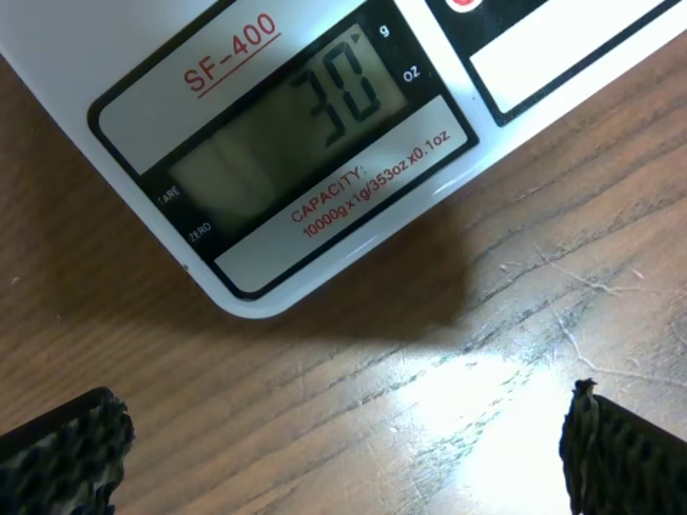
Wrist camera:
I'd like the distance from the camera to the display @ (338, 97). Use centimeters. Tell me briefly.
10.1 cm or so.

How far is the display @ (338, 97) located from the white scale @ (281, 120), in centimeters? Answer in a sentence.
My estimate is 1.3 cm.

3 cm of clearance, enough for the display @ (338, 97)? True or false?
true

how long is the display @ (338, 97)
Use centimeters. Tell me briefly.
Maybe 5.1 cm.

